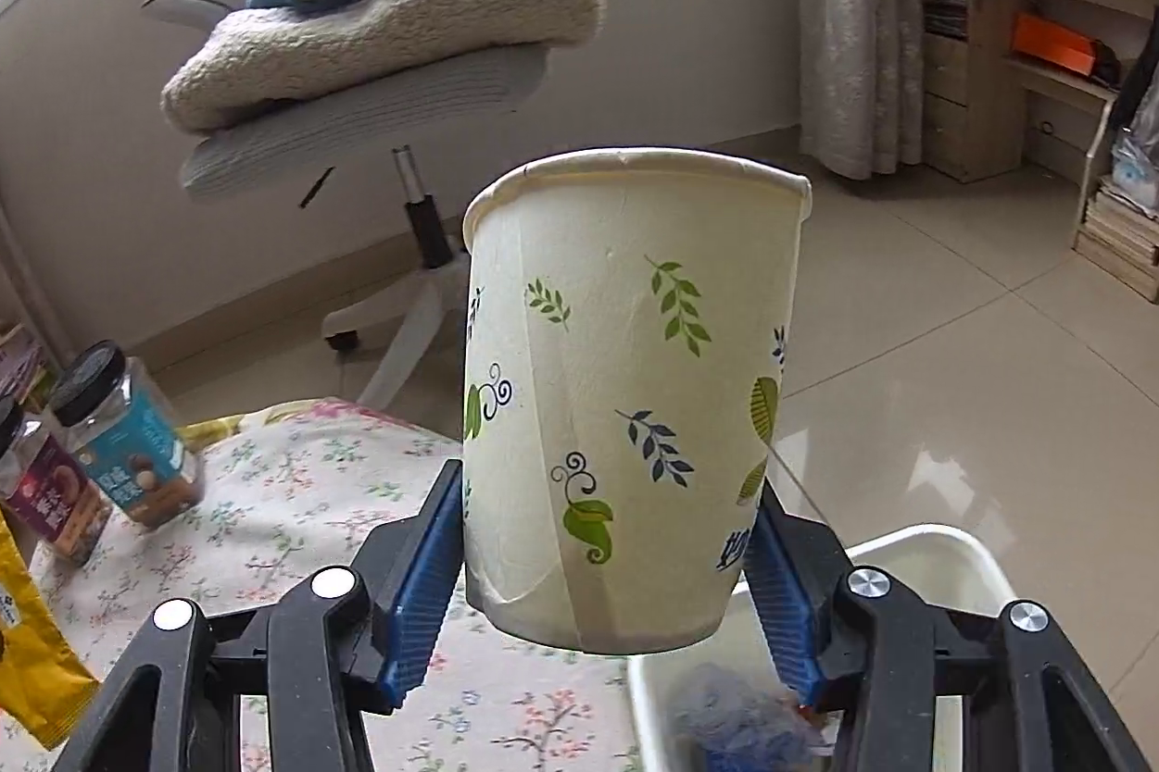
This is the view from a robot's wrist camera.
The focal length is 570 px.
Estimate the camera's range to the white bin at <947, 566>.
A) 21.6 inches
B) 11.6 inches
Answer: B) 11.6 inches
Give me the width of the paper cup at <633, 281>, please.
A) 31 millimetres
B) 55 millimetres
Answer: B) 55 millimetres
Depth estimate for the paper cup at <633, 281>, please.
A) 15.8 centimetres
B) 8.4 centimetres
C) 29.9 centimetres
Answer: B) 8.4 centimetres
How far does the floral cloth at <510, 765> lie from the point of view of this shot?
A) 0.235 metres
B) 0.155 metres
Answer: A) 0.235 metres
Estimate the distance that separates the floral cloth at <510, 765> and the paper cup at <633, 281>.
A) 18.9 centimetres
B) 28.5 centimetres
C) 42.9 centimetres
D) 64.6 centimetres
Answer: B) 28.5 centimetres
